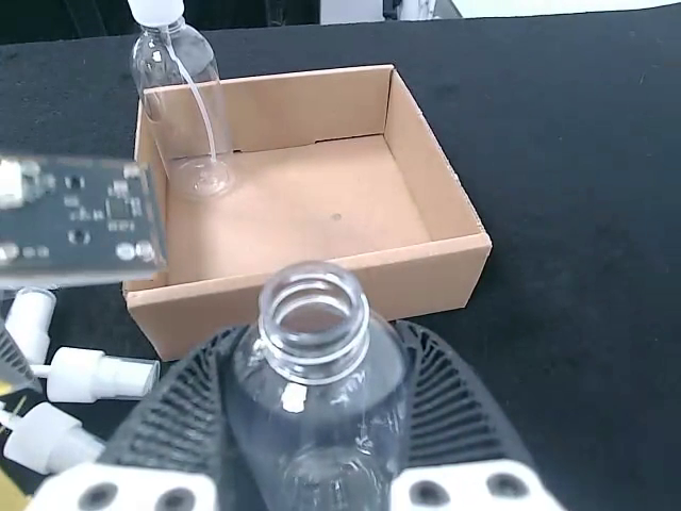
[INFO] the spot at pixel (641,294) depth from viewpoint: 24 centimetres
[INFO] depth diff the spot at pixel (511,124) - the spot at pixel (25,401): 10 centimetres
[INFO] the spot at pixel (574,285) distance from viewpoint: 25 centimetres
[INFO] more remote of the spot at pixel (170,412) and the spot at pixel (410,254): the spot at pixel (410,254)
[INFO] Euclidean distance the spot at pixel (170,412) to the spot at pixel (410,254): 12 centimetres
